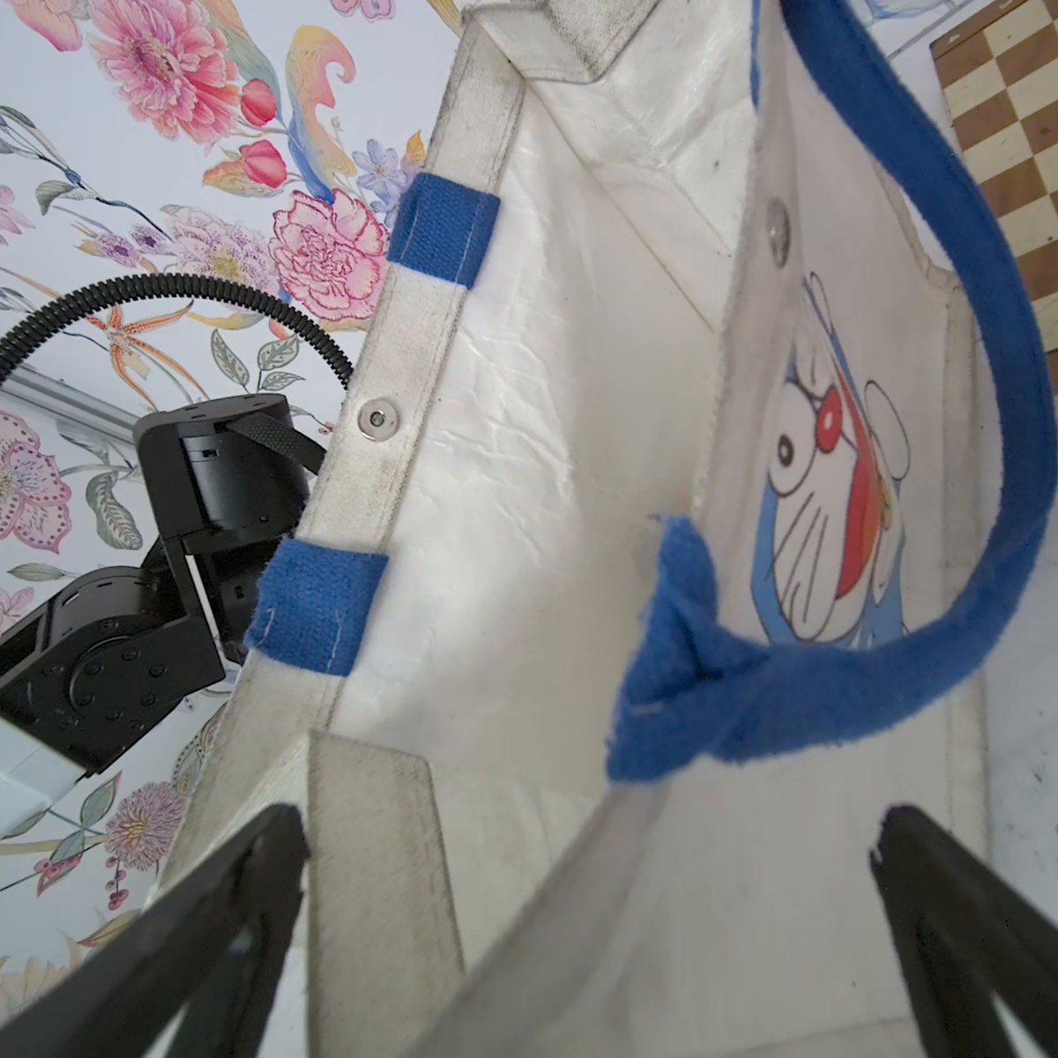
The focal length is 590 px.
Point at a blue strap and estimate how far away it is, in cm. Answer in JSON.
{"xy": [316, 582], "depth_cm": 20.2}
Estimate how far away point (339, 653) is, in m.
0.202
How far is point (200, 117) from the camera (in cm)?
50.6
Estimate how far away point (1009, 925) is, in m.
0.069
